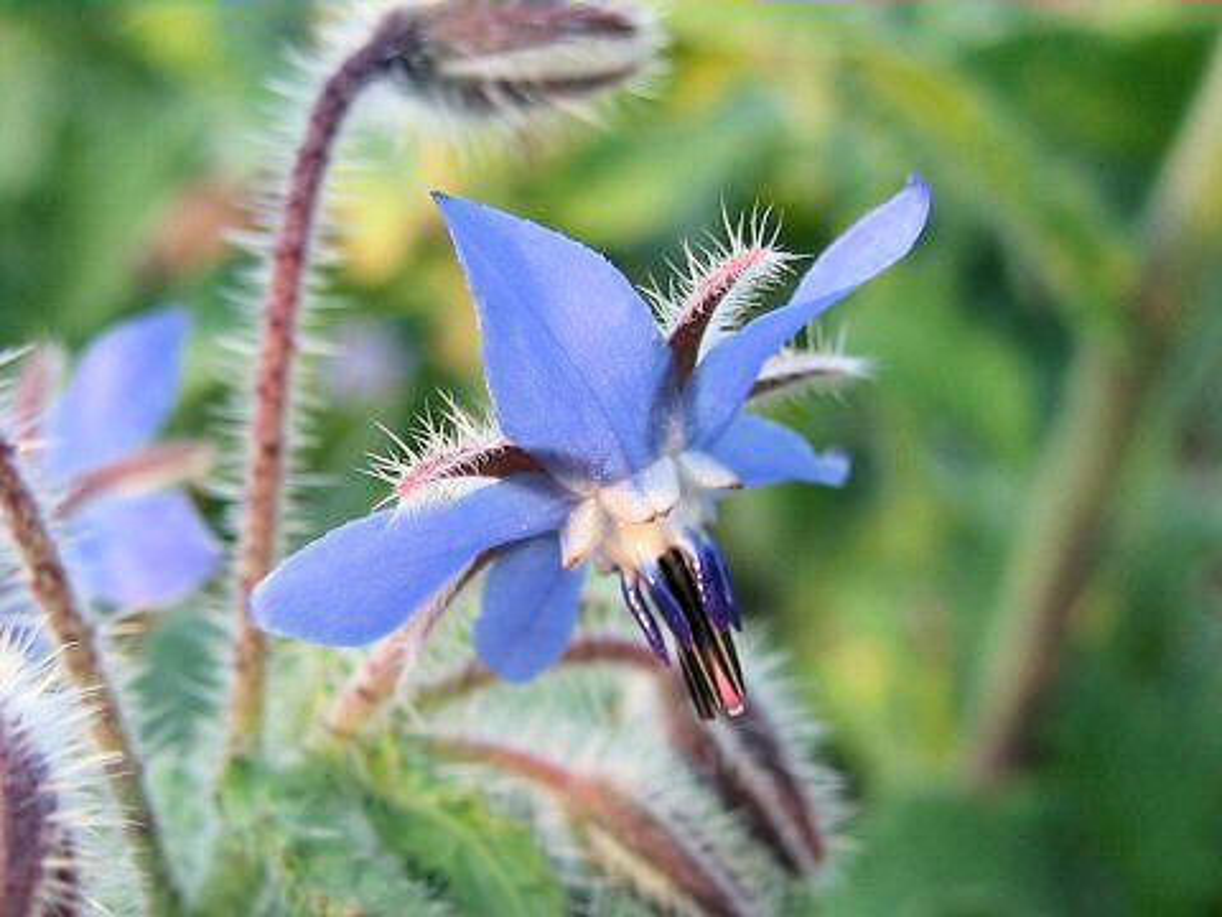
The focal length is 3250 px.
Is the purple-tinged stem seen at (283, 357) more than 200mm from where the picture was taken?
No.
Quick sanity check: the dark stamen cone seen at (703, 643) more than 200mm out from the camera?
No.
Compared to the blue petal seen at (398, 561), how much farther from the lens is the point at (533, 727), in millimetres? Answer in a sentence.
The extra depth of the point at (533, 727) over the blue petal seen at (398, 561) is 22mm.
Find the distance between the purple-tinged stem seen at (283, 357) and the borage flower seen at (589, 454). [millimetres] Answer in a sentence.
A string stretched from the purple-tinged stem seen at (283, 357) to the borage flower seen at (589, 454) would measure 16mm.
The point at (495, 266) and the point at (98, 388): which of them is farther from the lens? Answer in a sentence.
Of the two, the point at (495, 266) and the point at (98, 388), the farther is the point at (98, 388).
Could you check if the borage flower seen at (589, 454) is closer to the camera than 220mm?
Yes.
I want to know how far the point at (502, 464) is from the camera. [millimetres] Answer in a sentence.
From the viewpoint of this photo, the point at (502, 464) is 111mm away.
